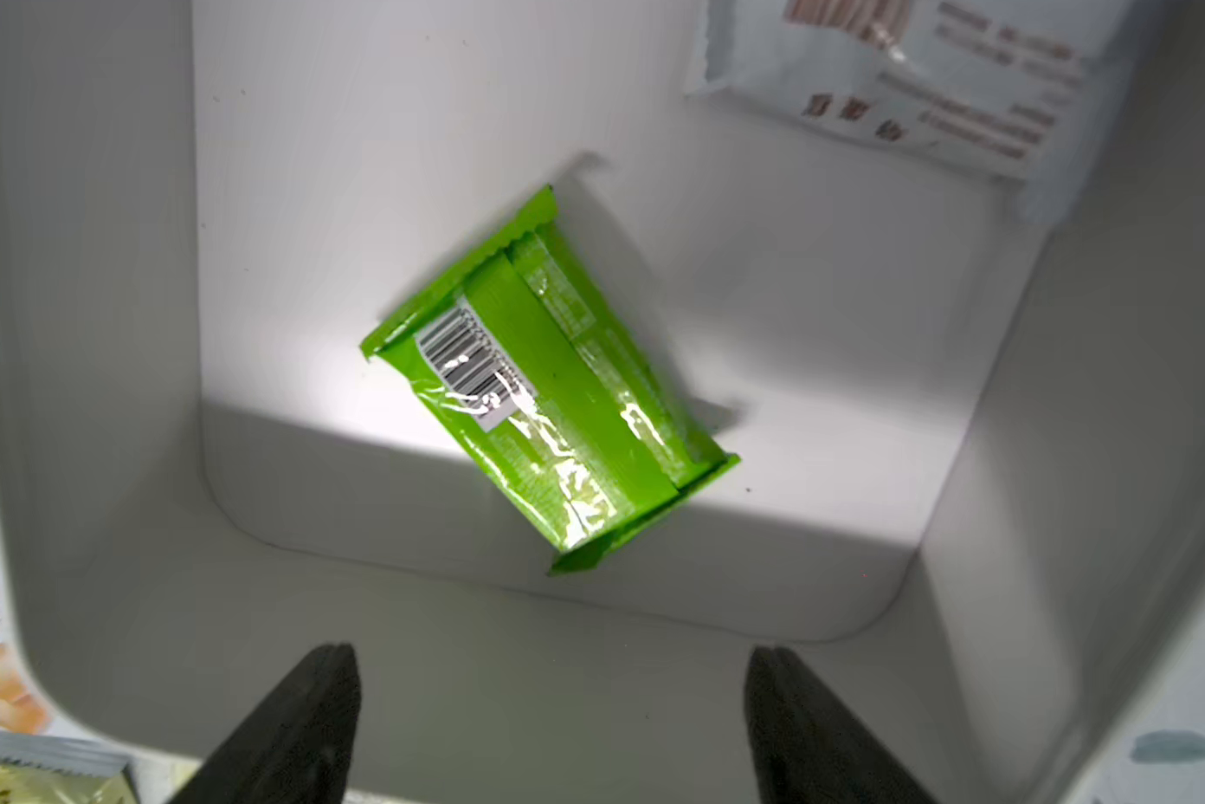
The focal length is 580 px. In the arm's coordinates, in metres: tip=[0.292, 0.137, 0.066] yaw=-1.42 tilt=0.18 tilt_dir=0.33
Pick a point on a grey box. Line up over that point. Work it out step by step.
Grey box: at (95, 287)
Where the gripper would land: (567, 526)
Error right in the picture ≈ -0.087 m
Error up in the picture ≈ 0.054 m
Picture right, in the arm's axes = (cos(yaw), sin(yaw)) = (cos(-1.42), sin(-1.42)) = (0.150, -0.989)
Picture up, in the arm's axes = (-sin(yaw), cos(yaw)) = (0.989, 0.150)
Move = error right · picture right + error up · picture up = -0.087 · (0.150, -0.989) + 0.054 · (0.989, 0.150) = (0.040, 0.094) m
Target = tip + move = (0.292, 0.137) + (0.040, 0.094) = (0.332, 0.231) m
Length of the move = √(0.040² + 0.094²) = 0.102 m
Lined up before moving (within 0.02 m)? 0.102 ≥ 0.02, so no
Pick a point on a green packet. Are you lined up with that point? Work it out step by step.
Green packet: at (550, 384)
Where the gripper would land: (567, 526)
Error right in the picture ≈ -0.004 m
Error up in the picture ≈ 0.032 m
Picture right, in the arm's axes = (cos(yaw), sin(yaw)) = (cos(-1.42), sin(-1.42)) = (0.150, -0.989)
Picture up, in the arm's axes = (-sin(yaw), cos(yaw)) = (0.989, 0.150)
Move = error right · picture right + error up · picture up = -0.004 · (0.150, -0.989) + 0.032 · (0.989, 0.150) = (0.031, 0.009) m
Target = tip + move = (0.292, 0.137) + (0.031, 0.009) = (0.323, 0.146) m
Length of the move = √(0.031² + 0.009²) = 0.032 m
Lined up (within 0.02 m)? 0.032 ≥ 0.02, so no
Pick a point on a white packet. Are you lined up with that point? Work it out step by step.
White packet: at (939, 7)
Where the gripper would land: (567, 526)
Error right in the picture ≈ 0.063 m
Error up in the picture ≈ 0.100 m
Picture right, in the arm's axes = (cos(yaw), sin(yaw)) = (cos(-1.42), sin(-1.42)) = (0.150, -0.989)
Picture up, in the arm's axes = (-sin(yaw), cos(yaw)) = (0.989, 0.150)
Move = error right · picture right + error up · picture up = 0.063 · (0.150, -0.989) + 0.100 · (0.989, 0.150) = (0.108, -0.047) m
Target = tip + move = (0.292, 0.137) + (0.108, -0.047) = (0.400, 0.090) m
Length of the move = √(0.108² + (-0.047)²) = 0.118 m
Lined up (within 0.02 m)? 0.118 ≥ 0.02, so no
